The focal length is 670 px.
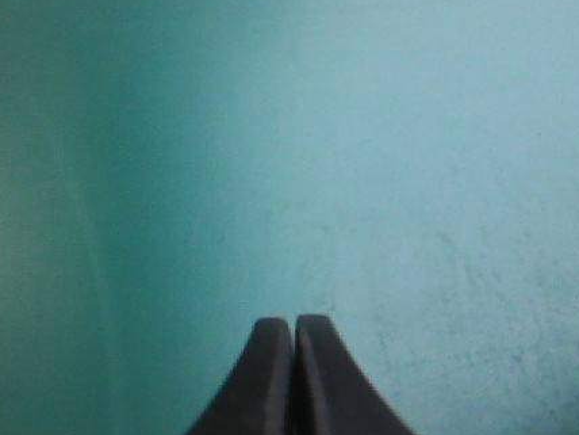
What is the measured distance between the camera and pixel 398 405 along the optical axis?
1.253 ft

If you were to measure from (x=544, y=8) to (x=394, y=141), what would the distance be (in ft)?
0.591

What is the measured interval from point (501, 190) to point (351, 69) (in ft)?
0.455

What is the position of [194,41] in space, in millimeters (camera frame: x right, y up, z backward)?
(-72, 132, -497)

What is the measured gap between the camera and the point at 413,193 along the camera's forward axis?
445 mm

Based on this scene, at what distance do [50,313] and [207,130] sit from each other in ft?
0.515

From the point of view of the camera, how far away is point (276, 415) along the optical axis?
0.281ft

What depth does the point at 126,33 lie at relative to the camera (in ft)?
1.636

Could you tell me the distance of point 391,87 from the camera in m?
0.484

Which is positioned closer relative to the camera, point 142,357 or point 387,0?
point 142,357

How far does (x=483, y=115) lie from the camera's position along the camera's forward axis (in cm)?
47.6

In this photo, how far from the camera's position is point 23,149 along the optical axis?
44.8 cm

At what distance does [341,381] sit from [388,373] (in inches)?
12.13

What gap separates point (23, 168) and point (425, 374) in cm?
28.5

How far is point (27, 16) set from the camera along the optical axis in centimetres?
50.3

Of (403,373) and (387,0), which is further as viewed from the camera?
(387,0)

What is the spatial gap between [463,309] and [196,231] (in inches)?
6.75

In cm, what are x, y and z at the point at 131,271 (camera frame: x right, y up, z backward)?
(-9.6, -3.3, -41.1)

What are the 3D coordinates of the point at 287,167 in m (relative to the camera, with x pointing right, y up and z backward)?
(-0.001, 0.034, -0.449)

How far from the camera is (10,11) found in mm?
504
